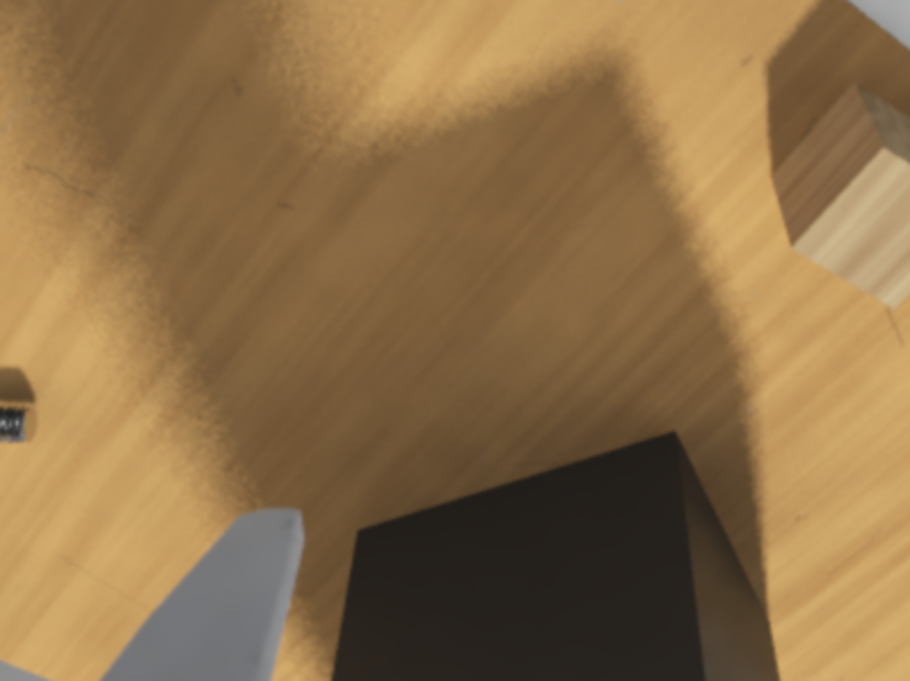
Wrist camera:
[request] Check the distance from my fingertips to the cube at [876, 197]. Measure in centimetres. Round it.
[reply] About 10 cm
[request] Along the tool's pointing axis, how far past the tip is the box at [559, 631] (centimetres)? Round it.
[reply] About 7 cm
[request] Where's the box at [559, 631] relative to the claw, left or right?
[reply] Left
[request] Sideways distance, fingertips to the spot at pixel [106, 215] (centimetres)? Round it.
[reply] 10 cm to the left
